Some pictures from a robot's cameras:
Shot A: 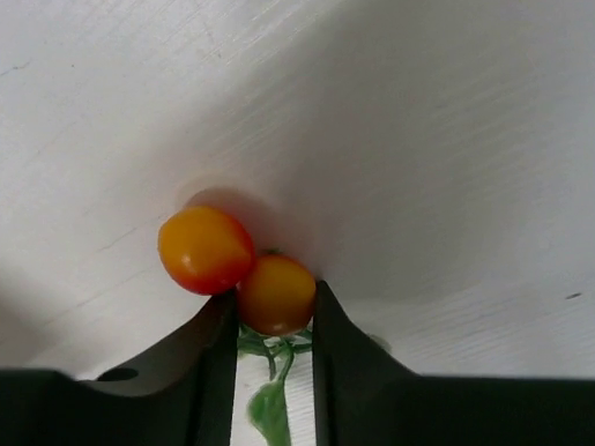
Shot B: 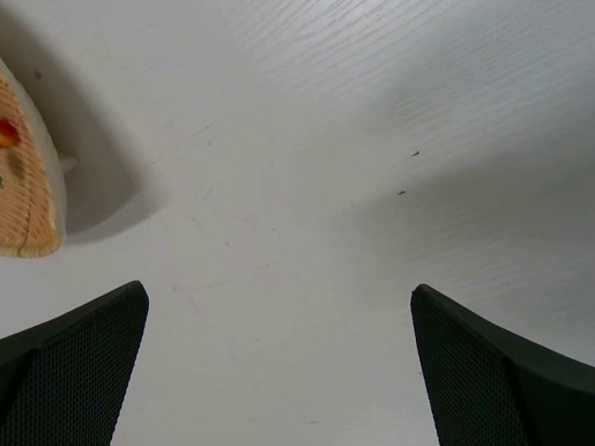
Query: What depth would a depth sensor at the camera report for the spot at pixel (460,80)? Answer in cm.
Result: 20.1 centimetres
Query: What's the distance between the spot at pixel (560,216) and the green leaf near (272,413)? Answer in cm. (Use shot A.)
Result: 10.9 centimetres
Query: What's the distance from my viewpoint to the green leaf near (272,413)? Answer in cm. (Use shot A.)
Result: 15.3 centimetres
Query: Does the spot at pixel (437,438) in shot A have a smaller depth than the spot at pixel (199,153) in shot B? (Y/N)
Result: Y
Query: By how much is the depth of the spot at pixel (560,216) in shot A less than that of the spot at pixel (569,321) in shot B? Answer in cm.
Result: 9.9 centimetres
